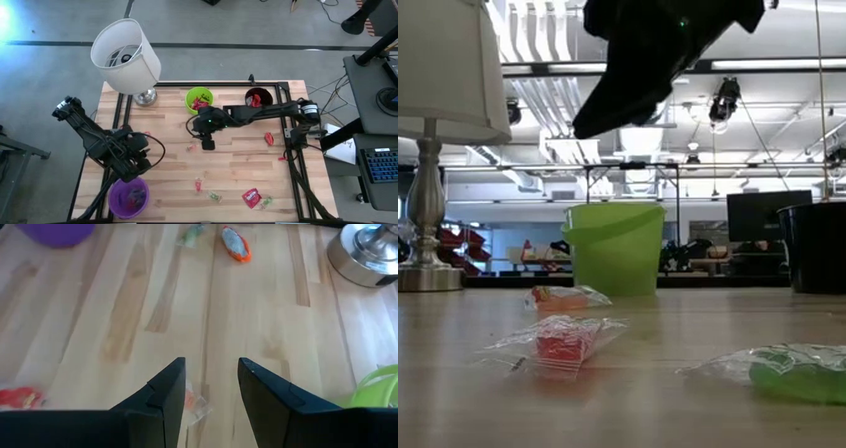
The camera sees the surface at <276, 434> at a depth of 6.9 centimeters.
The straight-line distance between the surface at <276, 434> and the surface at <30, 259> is 42.3 centimeters.
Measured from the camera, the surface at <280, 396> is 6.7 centimeters away.
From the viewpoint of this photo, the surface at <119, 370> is 26.3 centimeters away.
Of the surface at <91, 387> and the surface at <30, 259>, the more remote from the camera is the surface at <30, 259>.
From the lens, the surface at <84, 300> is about 30.2 centimeters away.
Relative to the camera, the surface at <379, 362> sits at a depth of 29.2 centimeters.
